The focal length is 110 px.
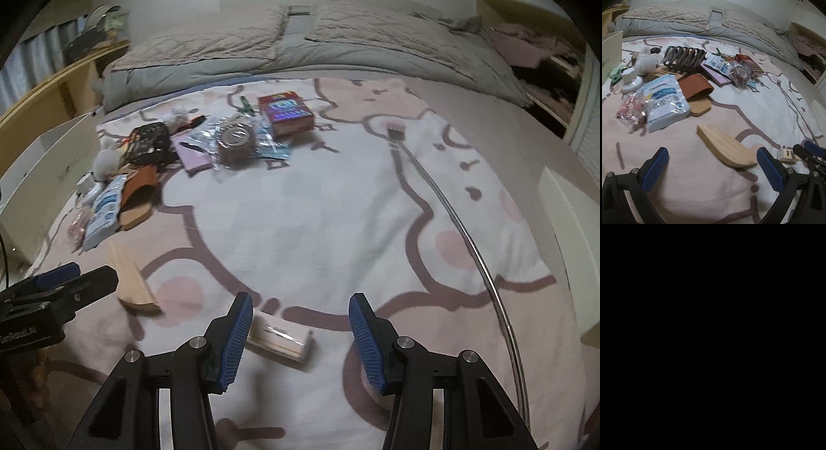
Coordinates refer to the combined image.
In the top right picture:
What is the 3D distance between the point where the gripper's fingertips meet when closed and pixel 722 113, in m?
0.066

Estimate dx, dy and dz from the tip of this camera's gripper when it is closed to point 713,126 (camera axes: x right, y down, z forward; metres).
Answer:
(0.002, -0.021, 0.027)

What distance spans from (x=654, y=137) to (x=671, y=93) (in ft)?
0.228

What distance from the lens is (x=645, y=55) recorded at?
16.3 cm

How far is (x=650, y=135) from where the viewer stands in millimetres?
122

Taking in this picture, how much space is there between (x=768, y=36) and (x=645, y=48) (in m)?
0.998

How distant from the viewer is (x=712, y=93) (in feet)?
0.668

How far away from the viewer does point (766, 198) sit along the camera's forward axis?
9.9 centimetres

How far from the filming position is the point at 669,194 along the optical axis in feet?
0.267

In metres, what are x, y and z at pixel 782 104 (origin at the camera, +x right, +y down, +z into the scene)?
(0.200, -0.025, 0.261)

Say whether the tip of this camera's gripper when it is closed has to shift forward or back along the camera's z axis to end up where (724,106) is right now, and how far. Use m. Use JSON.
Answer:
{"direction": "forward", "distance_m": 0.061}

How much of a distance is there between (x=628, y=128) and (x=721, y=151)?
13.5 cm

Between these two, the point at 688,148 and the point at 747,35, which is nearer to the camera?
the point at 688,148

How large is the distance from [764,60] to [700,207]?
0.614 meters

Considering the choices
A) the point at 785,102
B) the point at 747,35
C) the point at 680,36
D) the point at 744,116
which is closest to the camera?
the point at 744,116

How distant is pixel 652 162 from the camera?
73mm

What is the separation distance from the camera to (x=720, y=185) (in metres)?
0.104

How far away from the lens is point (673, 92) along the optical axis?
0.505 feet

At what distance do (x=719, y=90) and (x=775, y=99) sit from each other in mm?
169

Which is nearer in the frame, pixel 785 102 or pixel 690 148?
pixel 690 148

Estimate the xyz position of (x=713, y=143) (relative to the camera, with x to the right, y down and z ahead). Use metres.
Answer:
(0.000, 0.038, 0.122)

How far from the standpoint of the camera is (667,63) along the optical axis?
190mm

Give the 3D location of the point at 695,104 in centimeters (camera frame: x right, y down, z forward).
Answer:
(-2.9, -1.2, 16.5)

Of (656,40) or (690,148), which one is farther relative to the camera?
(656,40)

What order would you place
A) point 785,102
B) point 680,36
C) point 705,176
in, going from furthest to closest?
1. point 680,36
2. point 785,102
3. point 705,176

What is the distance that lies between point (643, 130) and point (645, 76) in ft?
0.391

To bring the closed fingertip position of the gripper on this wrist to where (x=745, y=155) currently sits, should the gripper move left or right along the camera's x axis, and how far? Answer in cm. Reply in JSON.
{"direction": "right", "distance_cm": 4.4}
